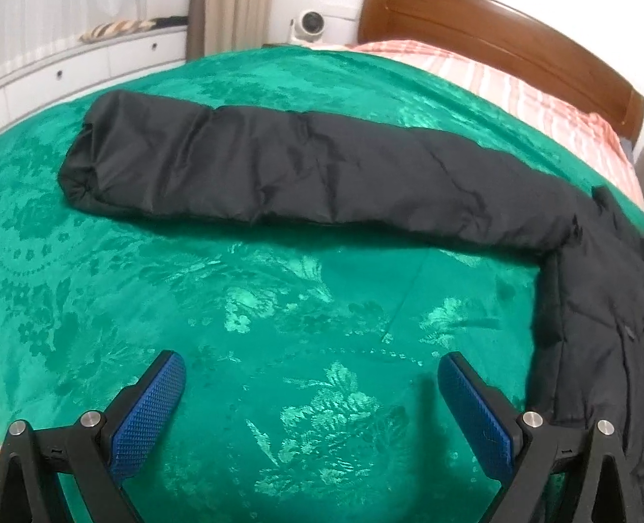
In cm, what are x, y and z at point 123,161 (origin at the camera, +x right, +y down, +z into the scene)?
(-12.5, -6.4, 15.5)

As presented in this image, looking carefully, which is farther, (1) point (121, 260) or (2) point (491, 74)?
(2) point (491, 74)

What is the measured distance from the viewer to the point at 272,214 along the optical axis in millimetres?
159

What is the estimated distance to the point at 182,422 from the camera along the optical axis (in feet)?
0.308

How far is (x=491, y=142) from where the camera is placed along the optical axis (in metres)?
0.424

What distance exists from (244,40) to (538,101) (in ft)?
5.892

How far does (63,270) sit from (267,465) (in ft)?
0.473

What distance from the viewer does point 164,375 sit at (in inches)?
3.39

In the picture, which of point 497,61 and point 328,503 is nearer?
point 328,503

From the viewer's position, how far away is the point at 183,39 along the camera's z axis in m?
1.316

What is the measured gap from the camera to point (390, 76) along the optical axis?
56.3cm

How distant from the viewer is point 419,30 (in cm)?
136.2

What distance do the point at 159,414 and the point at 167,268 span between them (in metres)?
0.082

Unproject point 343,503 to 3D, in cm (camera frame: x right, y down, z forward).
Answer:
(0.9, 8.5, 8.3)

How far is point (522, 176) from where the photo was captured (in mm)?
247

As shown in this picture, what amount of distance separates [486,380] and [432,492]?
0.207ft

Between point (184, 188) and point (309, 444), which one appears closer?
point (309, 444)
